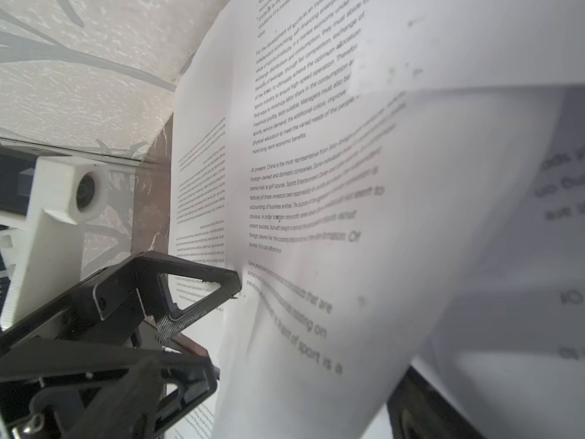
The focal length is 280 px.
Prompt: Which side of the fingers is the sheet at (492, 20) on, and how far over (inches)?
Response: Right: 2.8in.

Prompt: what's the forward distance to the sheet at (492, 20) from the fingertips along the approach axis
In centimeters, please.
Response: ~3.9cm.

